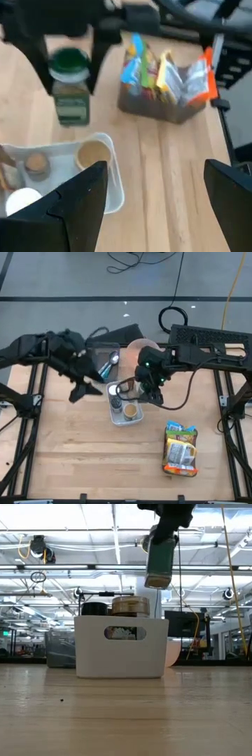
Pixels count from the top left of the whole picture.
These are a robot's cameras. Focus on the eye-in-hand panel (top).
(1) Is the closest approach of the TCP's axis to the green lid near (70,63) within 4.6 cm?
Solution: No
